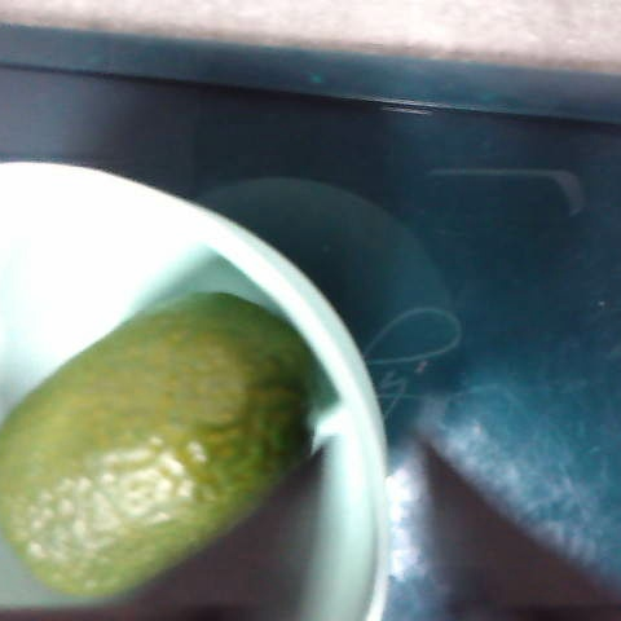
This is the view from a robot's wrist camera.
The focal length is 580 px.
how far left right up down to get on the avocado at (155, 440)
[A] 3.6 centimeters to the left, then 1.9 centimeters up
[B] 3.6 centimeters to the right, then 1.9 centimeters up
[A] 3.6 centimeters to the left, then 1.9 centimeters up
